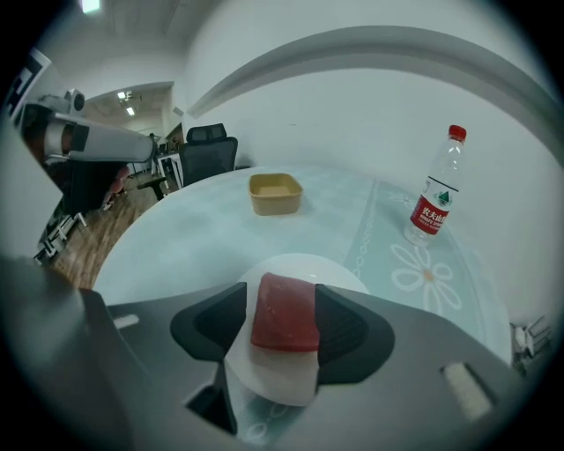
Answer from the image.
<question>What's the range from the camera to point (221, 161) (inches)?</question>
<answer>Around 41.0 inches.</answer>
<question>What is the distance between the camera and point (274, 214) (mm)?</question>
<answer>Around 273 millimetres.</answer>
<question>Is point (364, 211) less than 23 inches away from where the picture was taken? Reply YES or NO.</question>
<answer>YES.</answer>
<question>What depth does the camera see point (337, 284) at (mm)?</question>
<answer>Around 140 millimetres.</answer>
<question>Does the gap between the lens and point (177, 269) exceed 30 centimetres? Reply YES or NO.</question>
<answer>NO.</answer>
